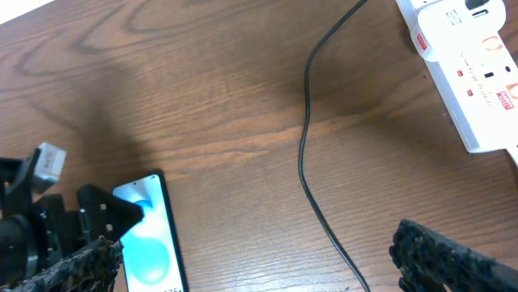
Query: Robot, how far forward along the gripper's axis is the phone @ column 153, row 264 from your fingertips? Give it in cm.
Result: 17.6 centimetres
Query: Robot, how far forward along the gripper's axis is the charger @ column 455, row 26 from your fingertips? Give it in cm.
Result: 21.3 centimetres
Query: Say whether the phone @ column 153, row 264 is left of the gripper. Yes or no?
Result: Yes
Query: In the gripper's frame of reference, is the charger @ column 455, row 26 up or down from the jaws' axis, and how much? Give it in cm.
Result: Up: 7.2 centimetres
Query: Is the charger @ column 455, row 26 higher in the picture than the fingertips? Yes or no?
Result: Yes
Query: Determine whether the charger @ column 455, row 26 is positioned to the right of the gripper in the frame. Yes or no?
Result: Yes
